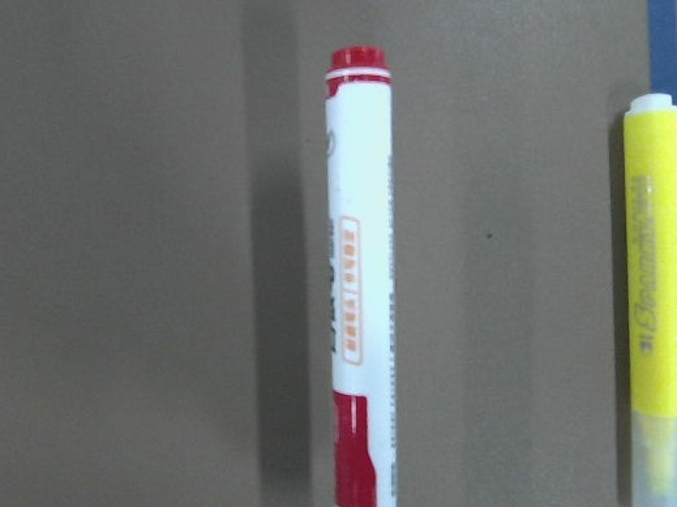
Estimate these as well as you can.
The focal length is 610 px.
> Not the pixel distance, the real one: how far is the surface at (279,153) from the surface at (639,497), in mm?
155 millimeters
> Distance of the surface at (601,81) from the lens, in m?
0.193 meters
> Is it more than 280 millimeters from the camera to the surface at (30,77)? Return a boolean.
False
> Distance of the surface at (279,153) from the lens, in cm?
18.7 centimeters
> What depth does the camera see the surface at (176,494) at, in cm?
18.9 centimeters
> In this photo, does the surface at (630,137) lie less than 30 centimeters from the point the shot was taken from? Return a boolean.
True
